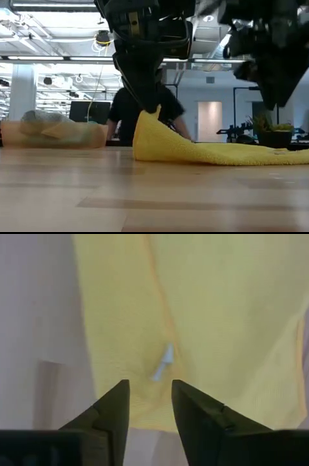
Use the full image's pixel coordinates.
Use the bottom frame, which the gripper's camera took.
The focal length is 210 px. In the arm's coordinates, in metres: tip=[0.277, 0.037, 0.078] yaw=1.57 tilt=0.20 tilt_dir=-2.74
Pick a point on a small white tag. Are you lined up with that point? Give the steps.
Small white tag: at (163, 367)
Going straight down, the gripper lands at: (149, 354)
Offset right in the picture ≈ 0.013 m
Offset up in the picture ≈ -0.012 m
Picture right, in the arm's axes = (cos(yaw), sin(yaw)) = (cos(1.57), sin(1.57)) = (0.001, 1.000)
Picture up, in the arm's axes = (-sin(yaw), cos(yaw)) = (-1.000, 0.001)
Move = offset right × picture right + offset up × picture up = 0.013 × (0.001, 1.000) + (-0.012) × (-1.000, 0.001) = (0.012, 0.013) m
Target = tip + move = (0.277, 0.037) + (0.012, 0.013) = (0.289, 0.050) m
Distance to move = √(0.012² + 0.013²) = 0.018 m
Lined up (within 0.02 m)? 0.018 < 0.02, so yes
